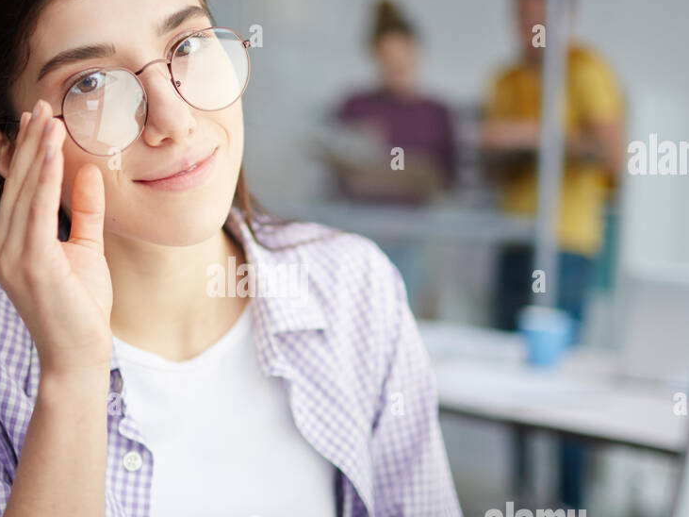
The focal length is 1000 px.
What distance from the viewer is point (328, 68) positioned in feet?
18.4

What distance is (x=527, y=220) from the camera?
11.9 feet

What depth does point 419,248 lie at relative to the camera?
3944 millimetres

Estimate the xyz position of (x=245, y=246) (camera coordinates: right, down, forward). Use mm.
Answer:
(-102, -12, 1028)

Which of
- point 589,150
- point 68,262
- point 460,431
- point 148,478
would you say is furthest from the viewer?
point 460,431

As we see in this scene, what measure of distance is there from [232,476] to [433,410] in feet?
0.78

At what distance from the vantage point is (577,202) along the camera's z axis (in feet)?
11.3

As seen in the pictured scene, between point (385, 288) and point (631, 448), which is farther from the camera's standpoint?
point (631, 448)

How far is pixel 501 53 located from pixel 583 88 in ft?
7.42

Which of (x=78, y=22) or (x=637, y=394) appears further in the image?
(x=637, y=394)

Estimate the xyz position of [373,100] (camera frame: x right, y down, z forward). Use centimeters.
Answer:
(13, -71, 459)

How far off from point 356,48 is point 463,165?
109 cm

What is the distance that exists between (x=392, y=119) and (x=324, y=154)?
43cm

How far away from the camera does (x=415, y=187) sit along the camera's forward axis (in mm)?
4839

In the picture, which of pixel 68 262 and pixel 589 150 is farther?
pixel 589 150

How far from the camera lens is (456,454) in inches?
154

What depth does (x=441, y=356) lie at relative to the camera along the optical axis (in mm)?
2331

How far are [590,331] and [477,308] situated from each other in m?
0.48

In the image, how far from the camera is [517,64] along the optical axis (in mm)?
4060

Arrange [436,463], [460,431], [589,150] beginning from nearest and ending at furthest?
[436,463], [589,150], [460,431]

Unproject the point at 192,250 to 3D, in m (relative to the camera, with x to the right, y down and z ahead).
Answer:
(-0.14, -0.01, 0.94)

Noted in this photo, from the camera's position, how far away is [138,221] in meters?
0.81

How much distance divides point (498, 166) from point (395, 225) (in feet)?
1.68
